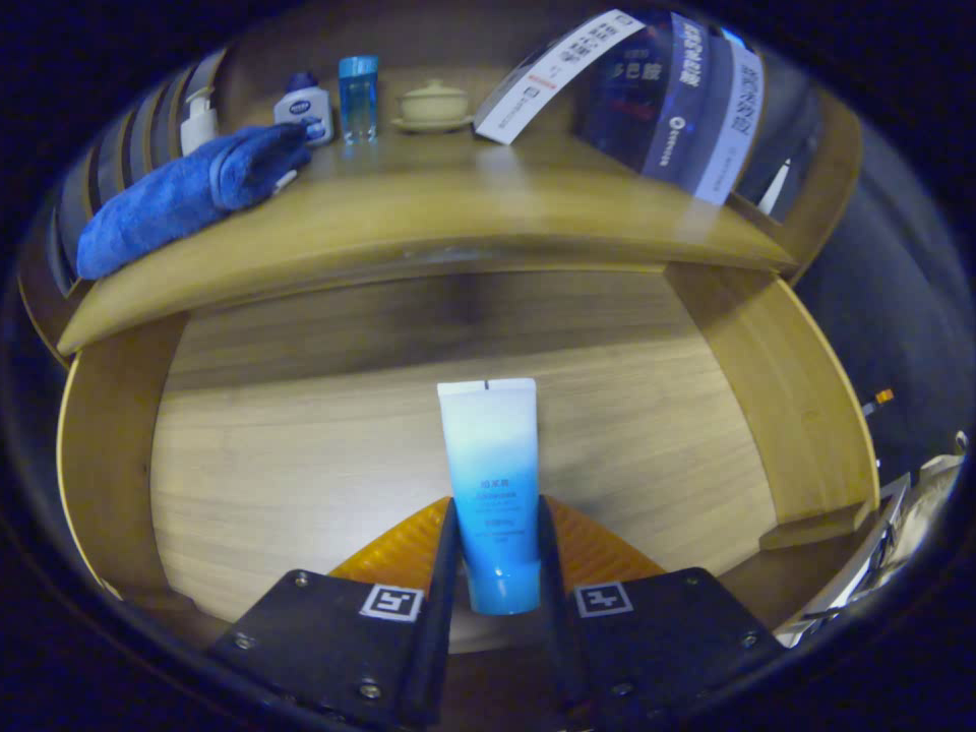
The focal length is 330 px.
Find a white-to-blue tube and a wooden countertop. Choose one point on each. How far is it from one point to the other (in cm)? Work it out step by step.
White-to-blue tube: pixel (490, 478), depth ≈ 12.3 cm
Wooden countertop: pixel (451, 219), depth ≈ 12.8 cm
Gap in the image plane ≈ 12.5 cm
Depth gap = 12.8 - 12.3 = 0.5 cm
Distance = √(gap in the image plane² + depth gap²) = √(12.5² + 0.5²) = 12.5 cm
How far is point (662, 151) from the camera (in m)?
0.176
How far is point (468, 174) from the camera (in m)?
0.163
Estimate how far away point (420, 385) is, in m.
0.220
